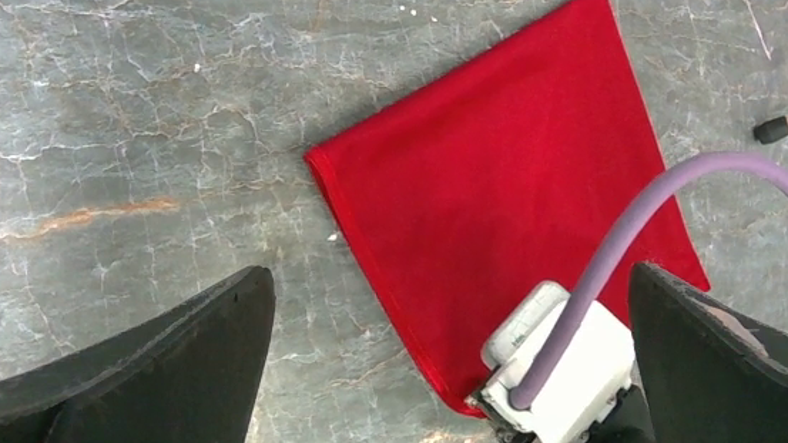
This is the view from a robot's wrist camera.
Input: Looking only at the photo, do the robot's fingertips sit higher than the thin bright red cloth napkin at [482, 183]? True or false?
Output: False
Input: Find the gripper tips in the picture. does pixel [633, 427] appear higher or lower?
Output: Lower
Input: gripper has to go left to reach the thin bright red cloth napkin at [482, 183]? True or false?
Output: False
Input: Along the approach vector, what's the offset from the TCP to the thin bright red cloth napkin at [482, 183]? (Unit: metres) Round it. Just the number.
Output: 0.17
